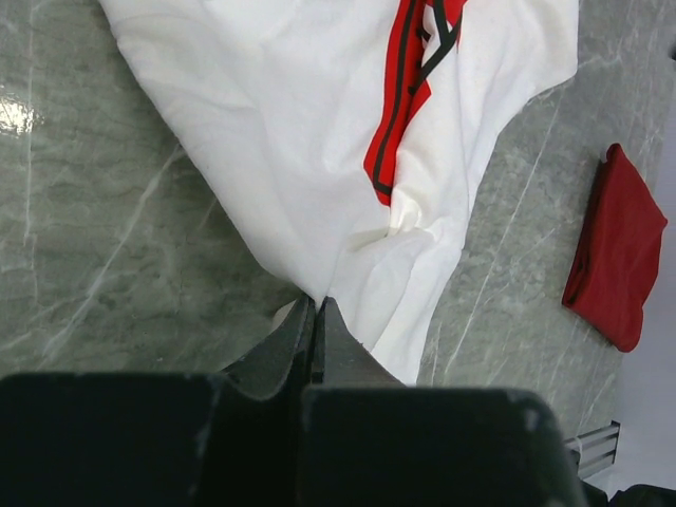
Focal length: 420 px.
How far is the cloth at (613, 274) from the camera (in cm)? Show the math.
Actual span ≈ 20.8 cm
Edge pixels: (598, 329), (640, 176)
Apparent span = sqrt((640 - 598)^2 + (329 - 176)^2) = 159 px
Depth = focal length * actual span / apparent span = 420 * 20.8 / 159 = 54.9 cm
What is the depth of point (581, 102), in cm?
47.2
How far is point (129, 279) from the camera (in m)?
0.194
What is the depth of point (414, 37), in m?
0.283
